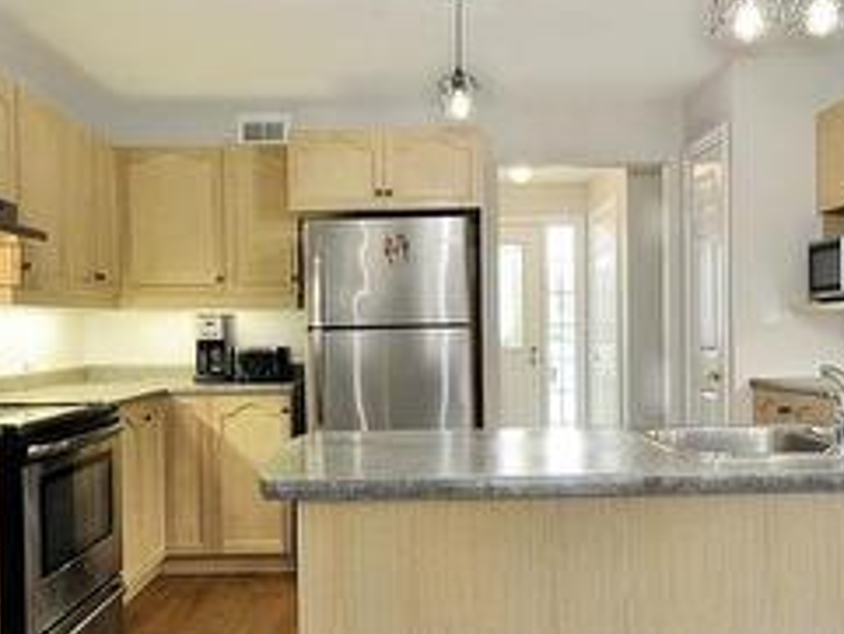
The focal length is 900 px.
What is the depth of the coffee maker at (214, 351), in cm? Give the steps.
Opposite edges: (214, 313), (215, 381)
Physical size ≈ 35.9 cm
Size in pixels = √((215 − 214)² + (381 − 313)²) = 68 px
Distance = focal length × physical size / size in pixels = 900 × 35.9 / 68 = 475.1 cm
